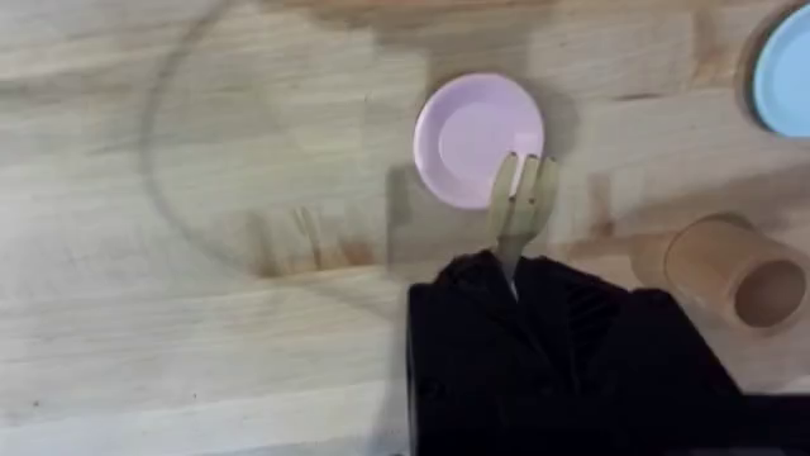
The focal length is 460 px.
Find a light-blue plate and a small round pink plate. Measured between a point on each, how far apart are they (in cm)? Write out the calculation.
Light-blue plate: pixel (782, 62), depth ≈ 28.0 cm
Small round pink plate: pixel (479, 122), depth ≈ 27.9 cm
Difference in the image plane ≈ 18.8 cm
Depth difference = 28.0 - 27.9 = 0.1 cm
Distance = sqrt(difference in the image plane^2 + depth difference^2) = sqrt(18.8^2 + 0.1^2) = 18.8 cm
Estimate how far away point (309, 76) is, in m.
0.269
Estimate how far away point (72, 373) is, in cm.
32.1
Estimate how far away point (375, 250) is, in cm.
30.6
